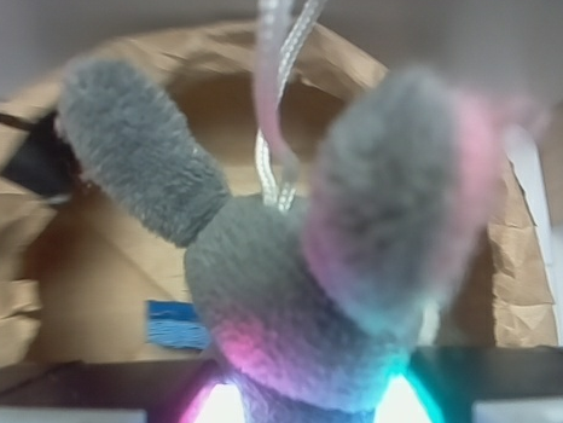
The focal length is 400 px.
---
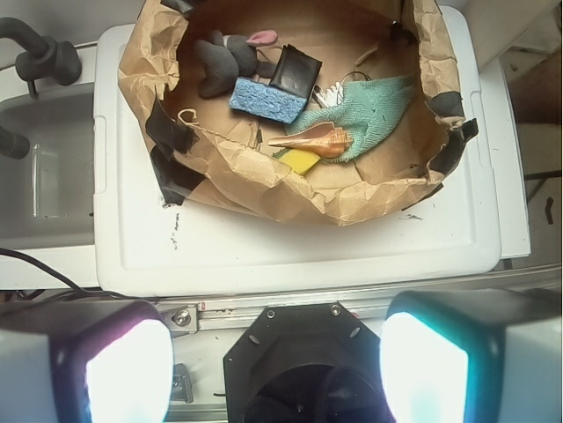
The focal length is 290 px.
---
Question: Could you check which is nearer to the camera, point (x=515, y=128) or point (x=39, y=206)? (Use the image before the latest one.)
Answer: Point (x=39, y=206).

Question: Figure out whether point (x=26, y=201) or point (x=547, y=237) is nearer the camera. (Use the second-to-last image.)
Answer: Point (x=26, y=201).

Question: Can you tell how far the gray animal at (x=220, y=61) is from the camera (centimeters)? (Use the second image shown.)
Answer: 25.2 centimeters.

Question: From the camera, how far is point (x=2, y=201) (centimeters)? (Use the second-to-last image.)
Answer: 13.6 centimeters.

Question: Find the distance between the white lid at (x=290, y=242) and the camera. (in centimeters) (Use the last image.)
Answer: 28.1 centimeters.

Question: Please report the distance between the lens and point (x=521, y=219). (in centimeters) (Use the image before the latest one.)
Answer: 14.6 centimeters.

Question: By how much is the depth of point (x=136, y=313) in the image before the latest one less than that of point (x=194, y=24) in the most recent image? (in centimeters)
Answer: 5.1 centimeters.

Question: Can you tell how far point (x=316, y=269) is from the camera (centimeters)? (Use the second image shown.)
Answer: 28.0 centimeters.

